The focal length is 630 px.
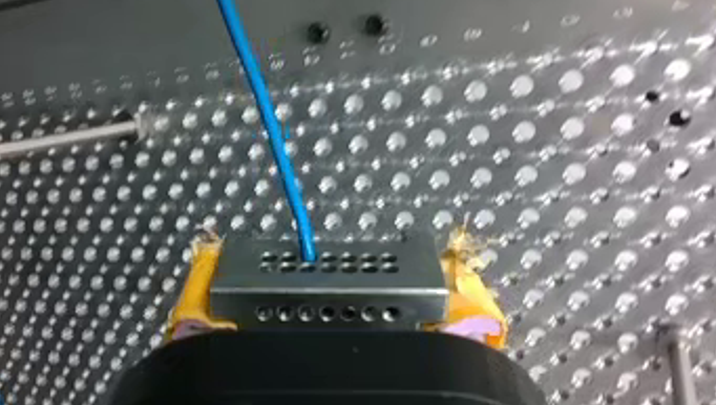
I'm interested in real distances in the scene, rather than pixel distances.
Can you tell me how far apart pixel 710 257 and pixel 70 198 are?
14.16 inches

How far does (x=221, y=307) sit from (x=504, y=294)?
22.6 cm

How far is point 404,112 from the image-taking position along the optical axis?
307mm

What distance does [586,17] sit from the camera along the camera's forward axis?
270 millimetres

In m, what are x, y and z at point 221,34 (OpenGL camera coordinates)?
(-0.071, 0.088, -0.334)

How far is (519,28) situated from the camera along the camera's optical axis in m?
0.28

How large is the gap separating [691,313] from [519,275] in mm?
74

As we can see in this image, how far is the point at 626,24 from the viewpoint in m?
0.27

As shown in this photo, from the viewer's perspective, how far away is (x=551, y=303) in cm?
30.3

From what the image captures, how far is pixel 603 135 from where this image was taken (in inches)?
10.95

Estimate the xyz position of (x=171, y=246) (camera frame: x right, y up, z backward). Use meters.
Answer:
(-0.114, -0.027, -0.381)

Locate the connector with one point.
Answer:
(326, 275)

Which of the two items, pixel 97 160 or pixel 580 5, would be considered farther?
pixel 97 160

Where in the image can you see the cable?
(274, 129)

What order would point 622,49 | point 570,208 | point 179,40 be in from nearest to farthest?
1. point 622,49
2. point 570,208
3. point 179,40

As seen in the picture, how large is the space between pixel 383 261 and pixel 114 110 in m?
0.30

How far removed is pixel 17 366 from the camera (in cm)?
46.6

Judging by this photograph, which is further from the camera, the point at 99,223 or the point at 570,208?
the point at 99,223

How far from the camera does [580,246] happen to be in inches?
11.50
